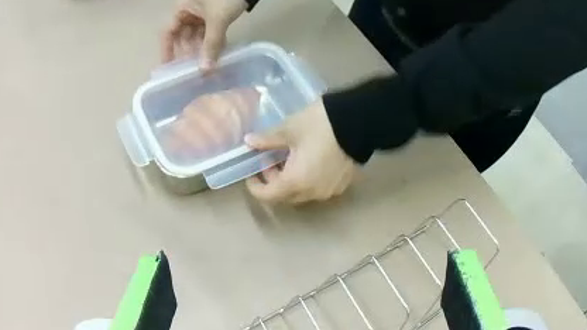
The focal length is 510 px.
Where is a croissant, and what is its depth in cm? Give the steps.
Location: (212, 124)
Opposite edges: (164, 141), (257, 107)
Size in the image = √((257 − 164)² + (141 − 107)²) = 99 px
True size ≈ 11.3 cm
Distance = focal length × true size / size in the image = 510 × 11.3 / 99 = 58.2 cm
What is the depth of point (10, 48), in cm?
66.2
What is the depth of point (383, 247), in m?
0.527
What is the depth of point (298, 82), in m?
0.587
